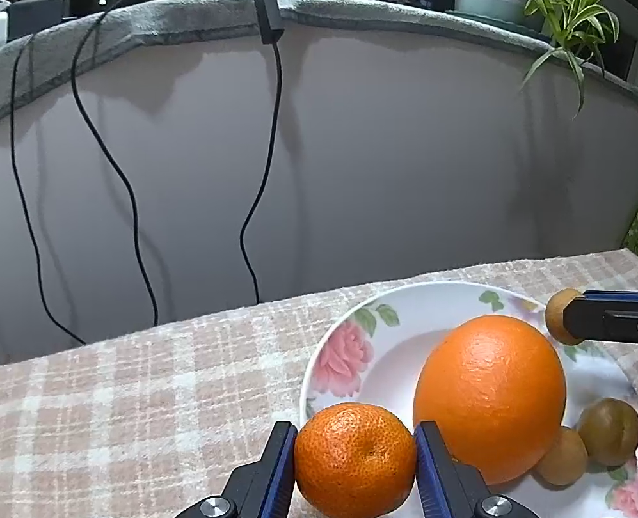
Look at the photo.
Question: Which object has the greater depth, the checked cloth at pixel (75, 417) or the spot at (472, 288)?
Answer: the spot at (472, 288)

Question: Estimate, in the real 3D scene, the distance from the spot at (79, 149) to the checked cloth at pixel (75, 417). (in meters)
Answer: 0.246 m

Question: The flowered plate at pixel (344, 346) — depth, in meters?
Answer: 0.180 m

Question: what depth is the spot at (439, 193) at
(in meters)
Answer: 0.462 m

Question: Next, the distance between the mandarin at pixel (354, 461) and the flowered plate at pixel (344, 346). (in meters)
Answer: 0.090 m

